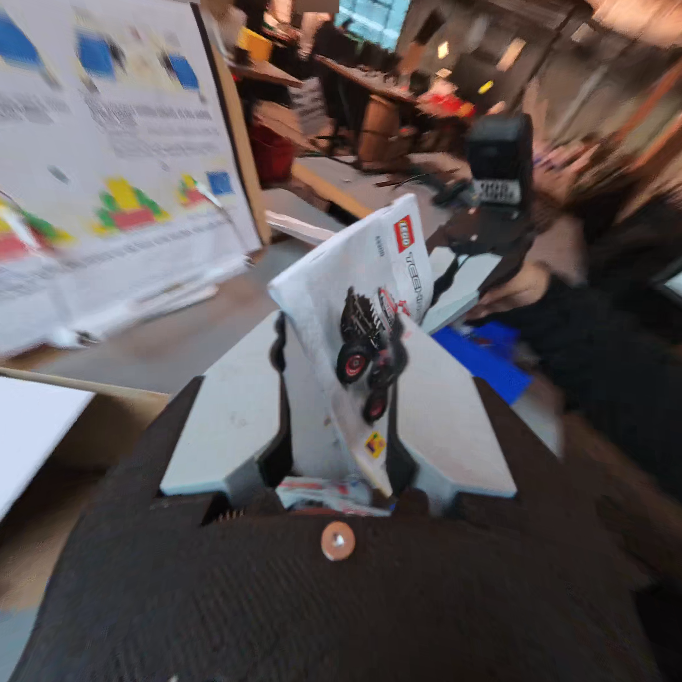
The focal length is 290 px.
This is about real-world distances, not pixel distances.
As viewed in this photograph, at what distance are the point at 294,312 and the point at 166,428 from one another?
8.2cm

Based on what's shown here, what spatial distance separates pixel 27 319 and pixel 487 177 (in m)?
0.384

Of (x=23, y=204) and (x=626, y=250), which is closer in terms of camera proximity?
(x=23, y=204)

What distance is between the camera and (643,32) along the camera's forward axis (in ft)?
12.479

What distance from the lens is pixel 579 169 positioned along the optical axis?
3242 mm

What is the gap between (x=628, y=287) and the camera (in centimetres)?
91.9

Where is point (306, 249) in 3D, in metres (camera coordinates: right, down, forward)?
(-0.071, -0.187, 0.581)

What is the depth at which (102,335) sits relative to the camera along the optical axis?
241mm

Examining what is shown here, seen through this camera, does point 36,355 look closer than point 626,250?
Yes

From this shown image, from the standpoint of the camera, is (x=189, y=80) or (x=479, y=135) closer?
(x=479, y=135)

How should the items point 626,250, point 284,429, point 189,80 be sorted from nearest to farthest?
point 284,429, point 189,80, point 626,250

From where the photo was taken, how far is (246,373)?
0.093m

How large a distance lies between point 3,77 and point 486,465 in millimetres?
344

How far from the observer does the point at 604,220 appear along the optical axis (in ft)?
6.515

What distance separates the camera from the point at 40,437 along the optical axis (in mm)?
129

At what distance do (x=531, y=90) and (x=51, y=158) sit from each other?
150.61 inches

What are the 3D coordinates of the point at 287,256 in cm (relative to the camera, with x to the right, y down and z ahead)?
(-10.2, -16.1, 54.2)

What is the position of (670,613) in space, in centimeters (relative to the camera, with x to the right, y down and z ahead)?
(43.7, 36.1, 38.4)

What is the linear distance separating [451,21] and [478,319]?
6.303 metres

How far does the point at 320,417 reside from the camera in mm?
341

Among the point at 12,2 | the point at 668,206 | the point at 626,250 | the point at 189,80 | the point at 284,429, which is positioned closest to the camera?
the point at 284,429

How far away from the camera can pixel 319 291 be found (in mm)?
153

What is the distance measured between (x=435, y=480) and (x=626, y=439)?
40.0 cm
